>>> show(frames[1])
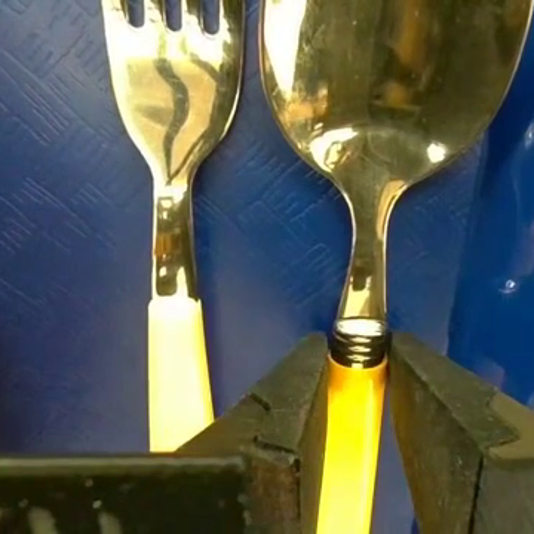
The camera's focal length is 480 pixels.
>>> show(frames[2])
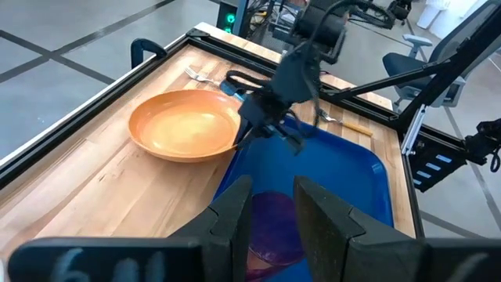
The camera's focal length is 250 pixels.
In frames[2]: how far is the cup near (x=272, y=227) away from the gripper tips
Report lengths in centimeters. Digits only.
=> 18.9
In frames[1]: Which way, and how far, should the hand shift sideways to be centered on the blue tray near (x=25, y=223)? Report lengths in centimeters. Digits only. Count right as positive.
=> -7.0
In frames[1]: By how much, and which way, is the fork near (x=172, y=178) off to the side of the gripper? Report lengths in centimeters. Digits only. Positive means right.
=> -3.8
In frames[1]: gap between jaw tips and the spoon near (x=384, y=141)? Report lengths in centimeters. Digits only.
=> 4.7
